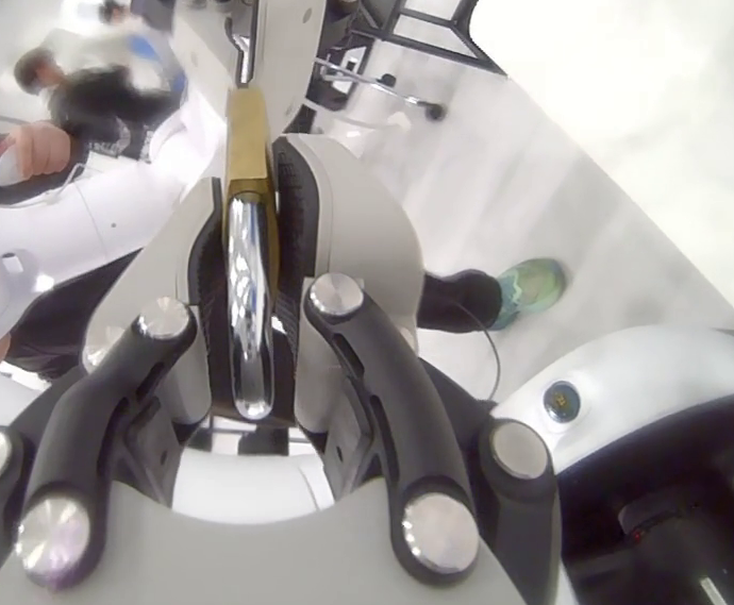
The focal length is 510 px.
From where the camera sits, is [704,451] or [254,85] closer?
[254,85]

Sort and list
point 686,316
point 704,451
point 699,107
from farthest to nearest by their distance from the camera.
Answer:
point 686,316 > point 704,451 > point 699,107

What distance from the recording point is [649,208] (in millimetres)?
340

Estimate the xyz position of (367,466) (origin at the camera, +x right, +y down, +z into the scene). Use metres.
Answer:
(0.000, 0.023, 0.079)

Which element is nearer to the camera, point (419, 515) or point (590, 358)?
point (419, 515)

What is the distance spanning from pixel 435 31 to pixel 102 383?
181.7 cm

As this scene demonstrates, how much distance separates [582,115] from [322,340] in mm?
378

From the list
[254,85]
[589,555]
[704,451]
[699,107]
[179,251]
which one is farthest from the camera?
[589,555]

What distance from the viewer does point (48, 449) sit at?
0.214 ft

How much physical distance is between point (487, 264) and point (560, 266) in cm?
25.6

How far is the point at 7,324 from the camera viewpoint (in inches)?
17.56

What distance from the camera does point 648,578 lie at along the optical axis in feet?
2.304

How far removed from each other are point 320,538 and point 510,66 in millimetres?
485

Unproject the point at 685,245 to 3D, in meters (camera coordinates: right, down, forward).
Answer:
(0.180, -0.034, 0.320)

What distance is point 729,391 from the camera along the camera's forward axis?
0.585m

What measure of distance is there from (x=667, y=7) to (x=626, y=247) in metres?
0.810

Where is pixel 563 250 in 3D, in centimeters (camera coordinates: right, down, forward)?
(42.9, -11.8, 121.5)

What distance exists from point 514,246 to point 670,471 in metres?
0.757

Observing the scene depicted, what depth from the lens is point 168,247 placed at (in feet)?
0.317

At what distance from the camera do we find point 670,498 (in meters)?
0.702

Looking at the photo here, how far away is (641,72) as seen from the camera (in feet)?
1.135

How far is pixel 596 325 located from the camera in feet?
3.691

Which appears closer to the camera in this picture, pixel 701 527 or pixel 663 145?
pixel 663 145
